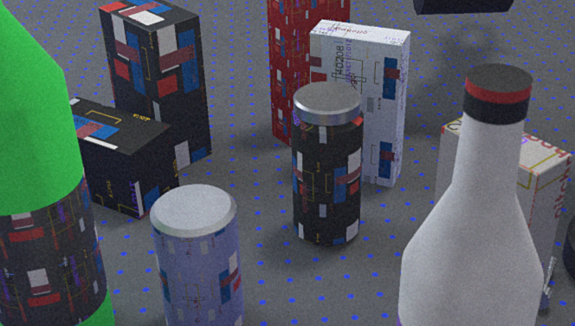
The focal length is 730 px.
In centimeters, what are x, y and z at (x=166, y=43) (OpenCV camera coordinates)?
(-12.2, -12.1, 74.3)

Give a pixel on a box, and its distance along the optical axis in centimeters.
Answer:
(377, 83), 72.5 centimeters

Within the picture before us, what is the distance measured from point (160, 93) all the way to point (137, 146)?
0.07 m

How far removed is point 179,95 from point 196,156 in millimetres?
84

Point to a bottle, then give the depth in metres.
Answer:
(18, 175), 0.488 metres

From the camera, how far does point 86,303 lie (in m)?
0.57

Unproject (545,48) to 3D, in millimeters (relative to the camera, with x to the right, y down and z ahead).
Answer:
(380, -168, 1070)

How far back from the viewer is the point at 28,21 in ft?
3.95

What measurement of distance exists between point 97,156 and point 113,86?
0.415 feet

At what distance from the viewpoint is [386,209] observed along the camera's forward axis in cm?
75.4

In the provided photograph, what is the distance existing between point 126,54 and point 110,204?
15.9cm

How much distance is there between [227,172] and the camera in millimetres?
818

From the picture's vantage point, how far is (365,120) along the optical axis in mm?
753

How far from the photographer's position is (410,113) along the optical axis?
36.22 inches

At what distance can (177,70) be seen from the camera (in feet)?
2.51

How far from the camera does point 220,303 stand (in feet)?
1.90
